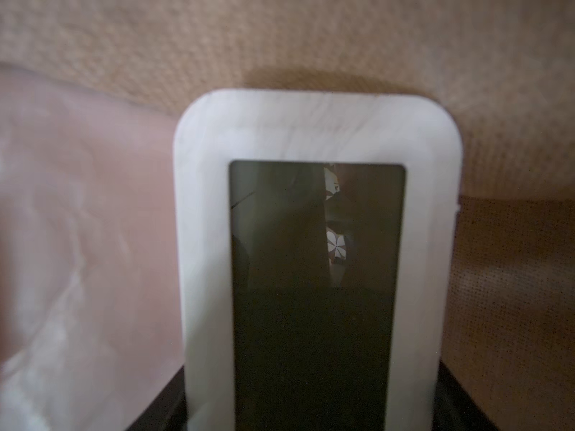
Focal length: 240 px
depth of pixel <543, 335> 13.3 centimeters
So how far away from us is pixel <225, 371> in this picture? 6.5 centimeters
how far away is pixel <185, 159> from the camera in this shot 5.9 centimeters
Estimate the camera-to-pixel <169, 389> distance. 7.3 centimeters
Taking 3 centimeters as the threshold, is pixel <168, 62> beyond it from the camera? Yes
